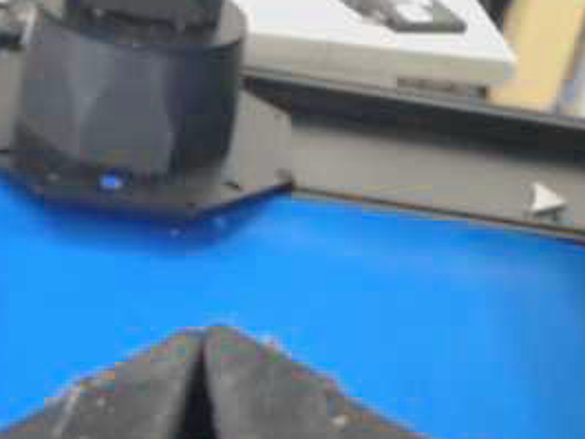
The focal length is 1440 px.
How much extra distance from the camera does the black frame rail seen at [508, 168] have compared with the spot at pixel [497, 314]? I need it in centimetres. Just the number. 18.8
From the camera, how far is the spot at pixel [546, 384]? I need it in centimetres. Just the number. 73.3
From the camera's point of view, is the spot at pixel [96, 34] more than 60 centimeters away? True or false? True
